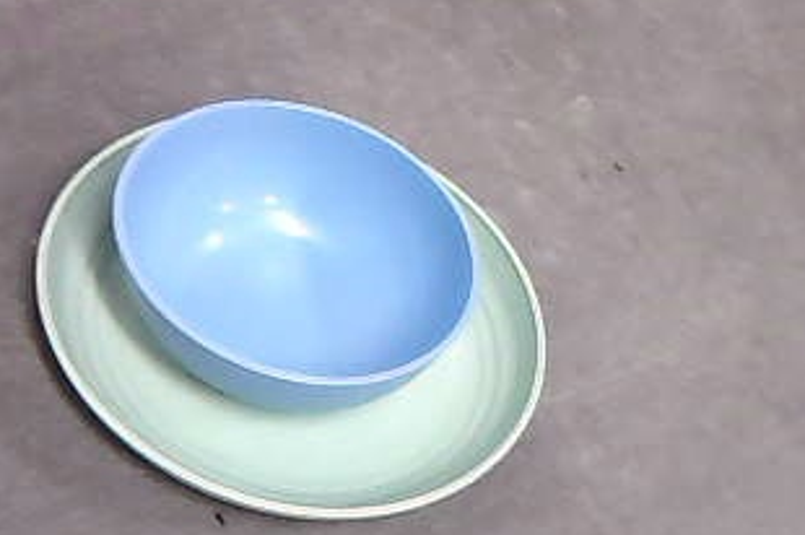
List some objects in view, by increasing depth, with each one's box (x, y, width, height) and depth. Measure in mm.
1. light green plate: [36, 130, 509, 389], 479 mm
2. blue bowl: [112, 99, 363, 311], 500 mm

